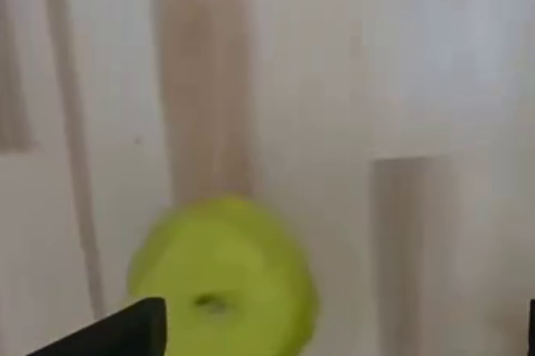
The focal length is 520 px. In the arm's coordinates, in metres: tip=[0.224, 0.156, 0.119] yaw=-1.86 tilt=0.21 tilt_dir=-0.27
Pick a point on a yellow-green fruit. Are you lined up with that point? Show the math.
Yellow-green fruit: at (220, 261)
Spot straight below the gripper: (325, 231)
Offset right in the picture ≈ -0.040 m
Offset up in the picture ≈ -0.005 m
Picture right, in the arm's axes = (cos(yaw), sin(yaw)) = (cos(-1.86), sin(-1.86)) = (-0.285, -0.958)
Picture up, in the arm's axes = (-sin(yaw), cos(yaw)) = (0.958, -0.285)
Move = offset right × picture right + offset up × picture up = -0.040 × (-0.285, -0.958) + (-0.005) × (0.958, -0.285) = (0.007, 0.040) m
Target = tip + move = (0.224, 0.156) + (0.007, 0.040) = (0.231, 0.196) m
Distance to move = √(0.007² + 0.040²) = 0.041 m
Lined up (within 0.02 m)? 0.041 ≥ 0.02, so no
